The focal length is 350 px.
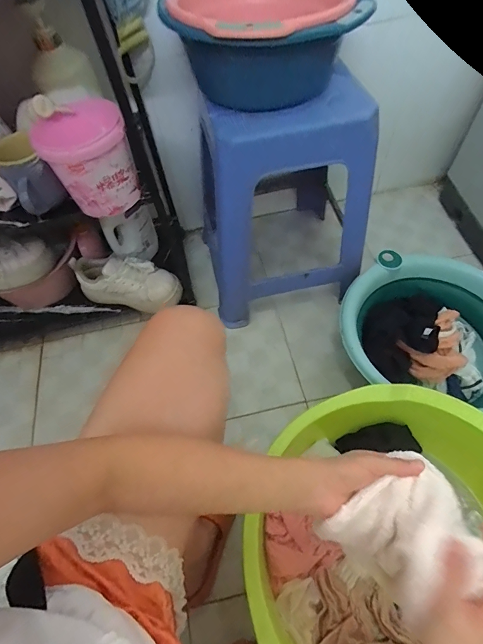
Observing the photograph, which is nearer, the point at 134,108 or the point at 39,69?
the point at 39,69

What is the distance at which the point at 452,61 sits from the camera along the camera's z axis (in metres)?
0.84

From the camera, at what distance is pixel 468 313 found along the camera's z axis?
29.56 inches

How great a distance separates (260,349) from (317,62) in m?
0.56

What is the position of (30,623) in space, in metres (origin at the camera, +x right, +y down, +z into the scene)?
(-0.150, 0.213, 0.249)

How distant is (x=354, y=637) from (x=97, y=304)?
0.79 metres

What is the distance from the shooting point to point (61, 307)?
866 millimetres

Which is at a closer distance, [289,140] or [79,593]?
[79,593]

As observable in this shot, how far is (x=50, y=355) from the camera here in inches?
34.26

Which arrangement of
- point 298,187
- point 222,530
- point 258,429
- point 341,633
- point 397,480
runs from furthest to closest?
point 298,187 → point 258,429 → point 222,530 → point 341,633 → point 397,480

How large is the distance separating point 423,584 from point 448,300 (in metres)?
0.60

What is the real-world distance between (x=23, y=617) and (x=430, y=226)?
1149mm

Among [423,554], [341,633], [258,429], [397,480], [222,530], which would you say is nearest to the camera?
[423,554]

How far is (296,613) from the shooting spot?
49.4cm

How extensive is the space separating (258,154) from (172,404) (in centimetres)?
41.2

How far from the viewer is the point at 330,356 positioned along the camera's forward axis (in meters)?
0.83

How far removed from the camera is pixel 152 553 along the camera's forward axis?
0.38 metres

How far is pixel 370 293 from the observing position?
2.572 ft

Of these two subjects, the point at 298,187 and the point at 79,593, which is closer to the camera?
the point at 79,593

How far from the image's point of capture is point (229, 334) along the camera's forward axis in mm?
855

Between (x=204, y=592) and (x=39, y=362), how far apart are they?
0.63 meters

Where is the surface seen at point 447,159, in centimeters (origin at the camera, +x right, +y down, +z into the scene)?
(60.3, -47.4, 102.8)

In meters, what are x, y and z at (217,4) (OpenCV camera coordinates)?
(-0.041, -0.528, 0.586)
